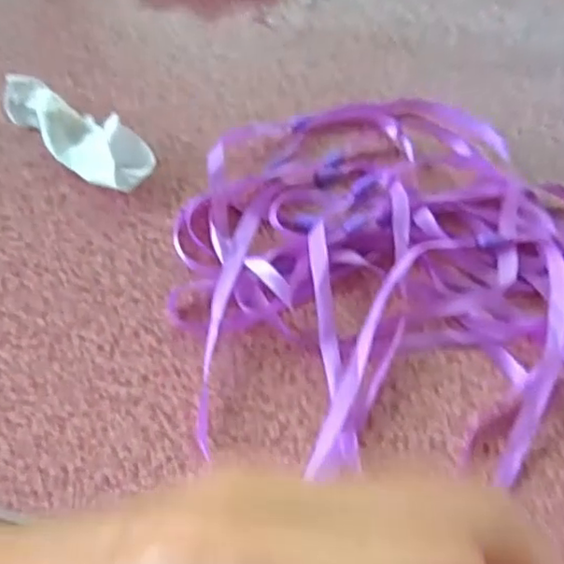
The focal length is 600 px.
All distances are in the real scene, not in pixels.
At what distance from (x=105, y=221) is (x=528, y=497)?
0.952 ft

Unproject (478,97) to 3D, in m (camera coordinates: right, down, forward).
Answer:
(0.133, -0.127, 0.469)

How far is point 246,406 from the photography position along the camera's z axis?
338 mm

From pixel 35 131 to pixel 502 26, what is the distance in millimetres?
352

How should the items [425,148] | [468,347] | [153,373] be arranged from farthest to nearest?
[425,148] > [468,347] > [153,373]

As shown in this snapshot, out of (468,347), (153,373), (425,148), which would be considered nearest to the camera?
(153,373)

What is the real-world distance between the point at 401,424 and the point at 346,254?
10.5 centimetres

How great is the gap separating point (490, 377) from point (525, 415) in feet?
0.091

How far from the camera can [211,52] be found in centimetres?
44.5

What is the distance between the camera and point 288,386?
0.348 m

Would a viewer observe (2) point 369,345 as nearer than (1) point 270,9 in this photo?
Yes

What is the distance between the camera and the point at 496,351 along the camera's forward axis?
381 millimetres

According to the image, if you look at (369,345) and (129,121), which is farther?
(129,121)

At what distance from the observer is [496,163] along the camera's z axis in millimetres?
429

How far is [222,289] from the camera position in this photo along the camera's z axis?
348 millimetres

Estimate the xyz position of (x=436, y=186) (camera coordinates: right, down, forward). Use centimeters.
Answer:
(9.9, -6.2, 43.4)

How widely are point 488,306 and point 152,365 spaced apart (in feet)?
0.675

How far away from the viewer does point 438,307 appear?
1.260 ft

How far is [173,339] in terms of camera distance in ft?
1.136

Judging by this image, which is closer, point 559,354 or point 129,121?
point 559,354

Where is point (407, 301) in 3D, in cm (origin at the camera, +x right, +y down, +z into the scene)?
(7.2, 1.3, 37.8)

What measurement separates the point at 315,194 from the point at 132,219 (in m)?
0.119

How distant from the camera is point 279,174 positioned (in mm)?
405
